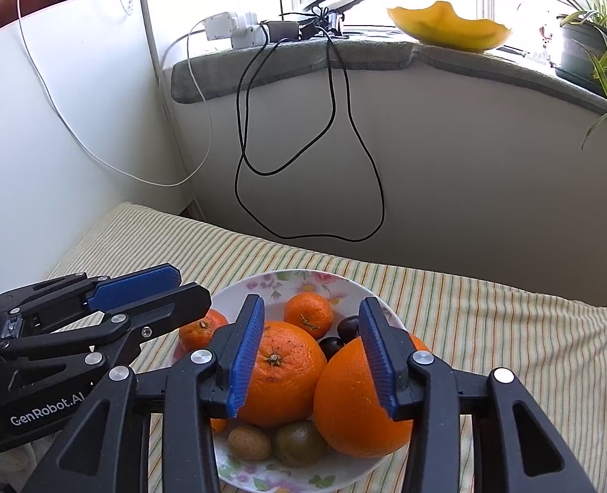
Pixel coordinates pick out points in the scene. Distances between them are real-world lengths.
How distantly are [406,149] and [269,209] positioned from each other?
276mm

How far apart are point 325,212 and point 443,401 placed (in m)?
0.440

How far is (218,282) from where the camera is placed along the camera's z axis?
271 mm

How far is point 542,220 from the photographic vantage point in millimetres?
320

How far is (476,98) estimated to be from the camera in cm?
26.3

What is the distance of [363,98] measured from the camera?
0.326 meters

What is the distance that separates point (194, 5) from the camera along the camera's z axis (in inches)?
15.70

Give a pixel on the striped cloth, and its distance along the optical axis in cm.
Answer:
(513, 332), 18.9 cm

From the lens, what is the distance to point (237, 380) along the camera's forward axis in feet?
0.245

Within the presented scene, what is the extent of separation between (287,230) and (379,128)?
276mm

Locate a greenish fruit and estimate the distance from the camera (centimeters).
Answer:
[300, 442], 12.9 centimeters

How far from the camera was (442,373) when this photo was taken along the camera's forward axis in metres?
0.067

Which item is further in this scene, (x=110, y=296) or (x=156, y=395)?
(x=110, y=296)

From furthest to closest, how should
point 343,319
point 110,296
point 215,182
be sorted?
point 215,182 → point 343,319 → point 110,296

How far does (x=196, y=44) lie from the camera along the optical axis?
1.352 feet

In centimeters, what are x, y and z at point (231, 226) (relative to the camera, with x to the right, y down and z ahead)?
(-15.8, -4.4, 61.0)

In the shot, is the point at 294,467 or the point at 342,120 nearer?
the point at 294,467

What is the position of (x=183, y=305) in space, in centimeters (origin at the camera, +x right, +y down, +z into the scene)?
(-5.4, 2.7, 11.8)

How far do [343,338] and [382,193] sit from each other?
288 mm

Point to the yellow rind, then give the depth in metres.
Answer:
(449, 29), 0.221 metres
